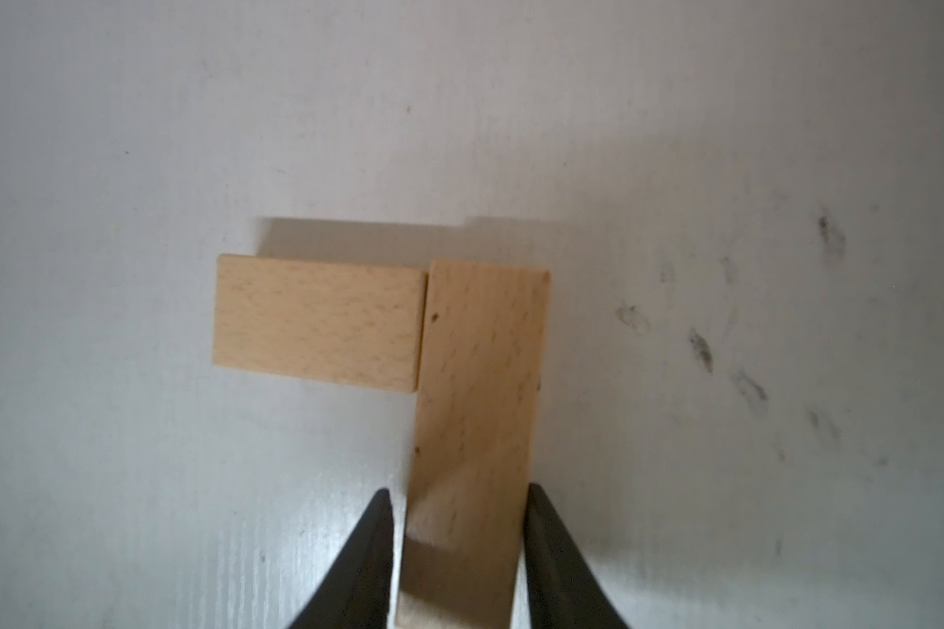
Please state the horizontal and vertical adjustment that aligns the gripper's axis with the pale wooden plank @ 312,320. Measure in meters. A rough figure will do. In the end effector's frame, pointing the fingers straight at the pale wooden plank @ 312,320 calls for a shift of 0.04 m to the left and 0.05 m up.
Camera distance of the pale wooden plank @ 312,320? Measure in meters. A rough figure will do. The picture puts the pale wooden plank @ 312,320 at a depth of 0.09 m.
